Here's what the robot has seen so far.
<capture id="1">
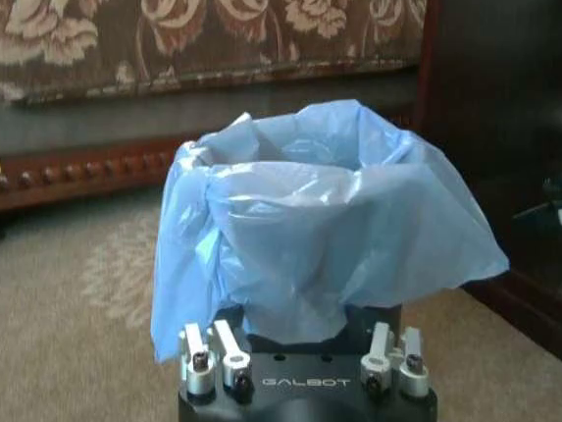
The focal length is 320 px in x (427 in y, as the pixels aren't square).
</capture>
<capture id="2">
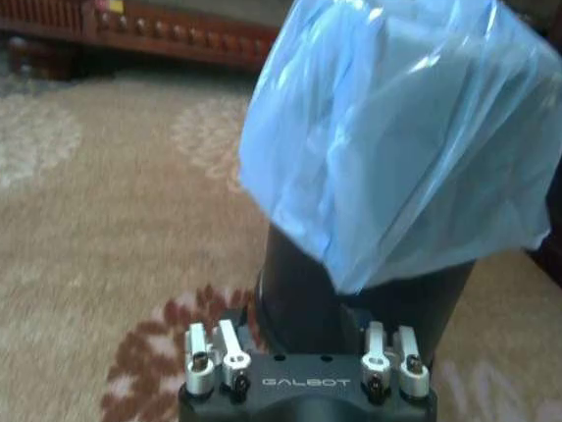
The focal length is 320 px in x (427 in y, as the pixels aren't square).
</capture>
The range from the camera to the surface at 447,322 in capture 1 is 55.5 cm.
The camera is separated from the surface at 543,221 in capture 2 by 27.8 cm.
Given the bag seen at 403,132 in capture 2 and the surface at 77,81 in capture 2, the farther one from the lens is the surface at 77,81 in capture 2.
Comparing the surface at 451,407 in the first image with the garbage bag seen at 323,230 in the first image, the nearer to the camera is the garbage bag seen at 323,230 in the first image.
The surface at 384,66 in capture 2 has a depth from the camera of 20.3 cm.
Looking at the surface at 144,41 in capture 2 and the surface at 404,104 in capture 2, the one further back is the surface at 144,41 in capture 2.
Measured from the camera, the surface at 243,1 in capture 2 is 78.3 cm away.
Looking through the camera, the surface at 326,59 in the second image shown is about 23.6 cm away.
